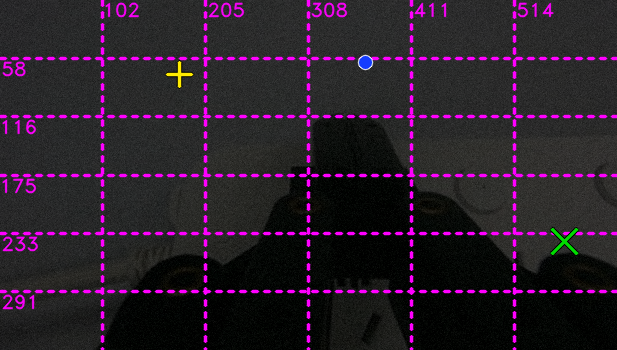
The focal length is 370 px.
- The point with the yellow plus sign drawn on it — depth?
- 16.2 cm.
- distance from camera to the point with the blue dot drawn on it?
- 16.3 cm.
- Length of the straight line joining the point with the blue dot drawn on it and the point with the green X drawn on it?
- 10.3 cm.
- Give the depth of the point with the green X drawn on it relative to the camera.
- 10.0 cm.
